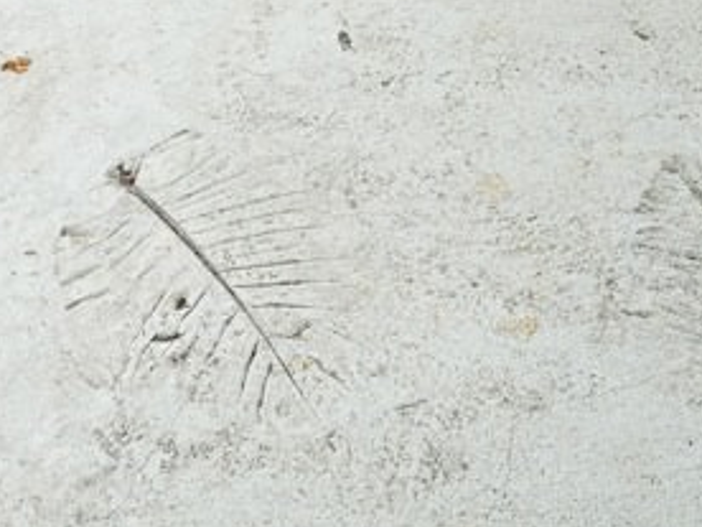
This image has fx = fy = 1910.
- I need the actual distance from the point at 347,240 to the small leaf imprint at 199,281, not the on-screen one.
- 15.3 cm
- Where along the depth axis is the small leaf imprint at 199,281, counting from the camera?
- 189.3 cm
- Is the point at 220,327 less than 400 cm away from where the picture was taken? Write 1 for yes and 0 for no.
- 1
